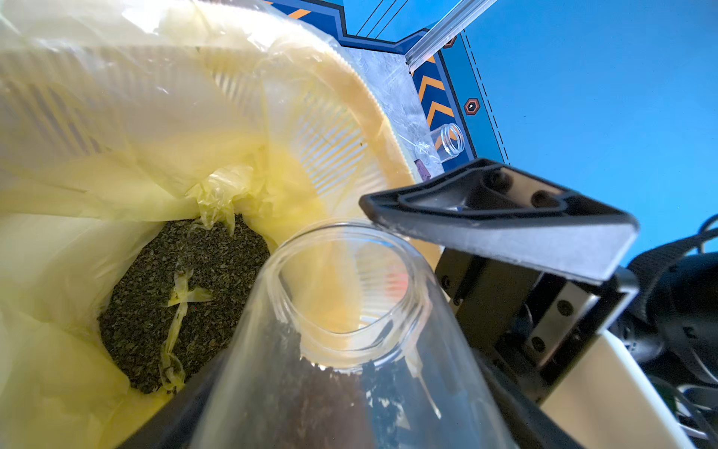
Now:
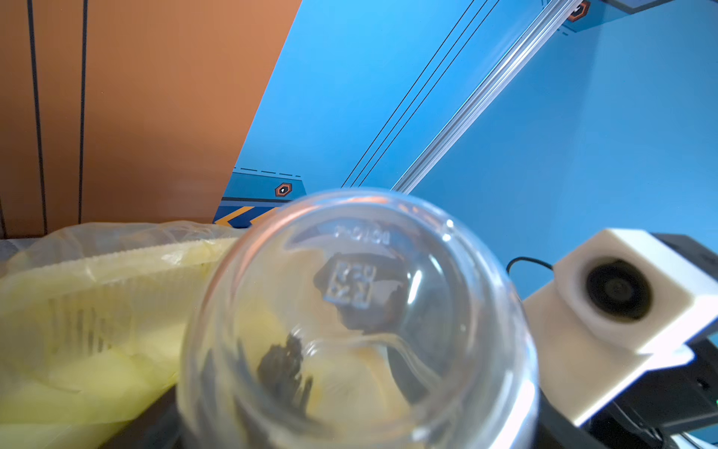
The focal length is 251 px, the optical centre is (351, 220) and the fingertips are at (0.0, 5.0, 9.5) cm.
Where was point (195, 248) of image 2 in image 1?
[179, 12]
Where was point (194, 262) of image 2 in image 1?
[184, 42]
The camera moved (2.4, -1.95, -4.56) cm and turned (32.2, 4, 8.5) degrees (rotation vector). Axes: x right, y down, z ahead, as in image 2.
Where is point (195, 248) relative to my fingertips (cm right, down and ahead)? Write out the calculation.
In image 1: (179, 12)
Lens distortion: small, but non-square pixels can throw off triangulation
Estimated depth ≈ 18.0 cm
Right of the camera = (x - centre x) × depth / focal length = (195 - 351) × 18.0 / 251 = -11.2 cm
Down from the camera = (y - centre y) × depth / focal length = (248 - 220) × 18.0 / 251 = 2.0 cm
From the fingertips = (right, down, depth) - fingertips = (-11.2, 2.0, 18.0) - (0.0, 5.0, 9.5) = (-11.2, -3.0, 8.5) cm
Is that point where the fingertips would close? no
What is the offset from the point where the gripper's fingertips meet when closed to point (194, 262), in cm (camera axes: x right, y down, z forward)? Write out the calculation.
In image 1: (184, 42)
Lens distortion: small, but non-square pixels can throw off triangulation
Estimated depth ≈ 18.3 cm
Right of the camera ≈ -11.4 cm
Down from the camera ≈ 2.9 cm
From the fingertips = (right, down, depth) - fingertips = (-11.4, 2.9, 18.3) - (0.0, 5.0, 9.5) = (-11.4, -2.1, 8.8) cm
Is that point where the fingertips would close? no
